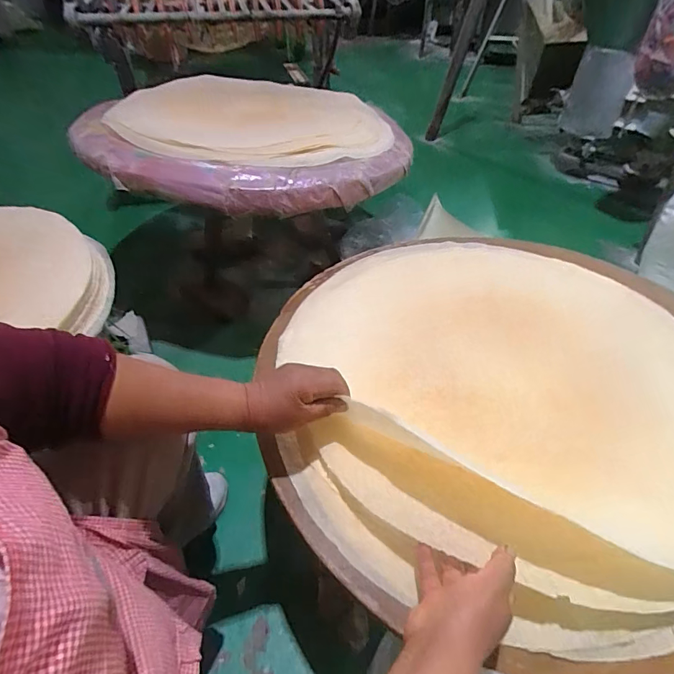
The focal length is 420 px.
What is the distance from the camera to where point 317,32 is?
1333 millimetres

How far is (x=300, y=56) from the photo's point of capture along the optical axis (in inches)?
76.96

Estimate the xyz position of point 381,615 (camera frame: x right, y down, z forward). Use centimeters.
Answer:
(4.4, 27.5, 41.5)

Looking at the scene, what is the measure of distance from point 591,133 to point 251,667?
1.99m

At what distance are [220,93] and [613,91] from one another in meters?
1.39

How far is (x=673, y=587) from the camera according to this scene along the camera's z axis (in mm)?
402

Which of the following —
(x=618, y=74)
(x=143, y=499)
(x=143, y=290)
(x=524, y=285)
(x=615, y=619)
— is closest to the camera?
(x=615, y=619)

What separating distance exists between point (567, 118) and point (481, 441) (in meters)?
1.80

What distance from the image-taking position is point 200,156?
2.721 feet

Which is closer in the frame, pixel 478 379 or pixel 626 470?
pixel 626 470

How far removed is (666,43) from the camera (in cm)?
109.9

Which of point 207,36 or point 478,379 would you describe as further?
point 207,36

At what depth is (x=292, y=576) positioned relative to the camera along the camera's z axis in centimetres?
73.3

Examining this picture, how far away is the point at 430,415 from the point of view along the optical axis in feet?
1.85

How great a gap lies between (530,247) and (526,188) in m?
1.19

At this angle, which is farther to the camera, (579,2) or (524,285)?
(579,2)

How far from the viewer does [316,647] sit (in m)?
0.67

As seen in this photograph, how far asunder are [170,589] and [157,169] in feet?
2.33

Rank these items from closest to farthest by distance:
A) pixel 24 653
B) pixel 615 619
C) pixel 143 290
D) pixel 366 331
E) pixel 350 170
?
pixel 24 653 < pixel 615 619 < pixel 366 331 < pixel 350 170 < pixel 143 290

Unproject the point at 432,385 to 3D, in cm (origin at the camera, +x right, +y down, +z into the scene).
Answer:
(13.6, 6.9, 60.0)

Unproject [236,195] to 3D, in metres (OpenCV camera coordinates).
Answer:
(-0.190, -0.270, 0.800)

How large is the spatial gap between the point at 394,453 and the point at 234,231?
1174 millimetres

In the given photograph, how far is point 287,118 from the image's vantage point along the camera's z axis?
3.307ft
